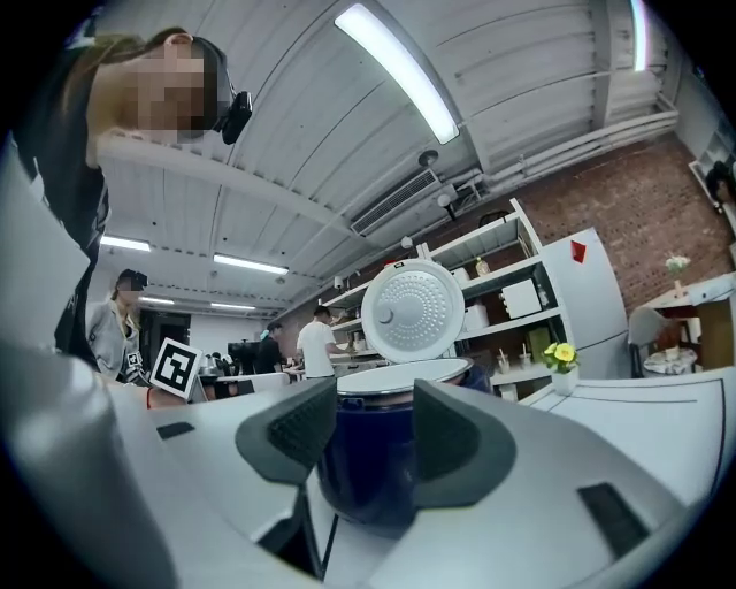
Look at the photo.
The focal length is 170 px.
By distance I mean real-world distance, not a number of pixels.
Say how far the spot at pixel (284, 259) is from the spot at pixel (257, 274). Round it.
0.9 m
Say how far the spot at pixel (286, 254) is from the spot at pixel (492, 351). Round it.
3.4 m
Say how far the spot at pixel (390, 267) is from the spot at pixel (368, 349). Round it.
1.8 m
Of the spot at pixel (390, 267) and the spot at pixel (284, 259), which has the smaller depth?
The spot at pixel (390, 267)
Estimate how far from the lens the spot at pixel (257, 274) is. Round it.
3.3 m
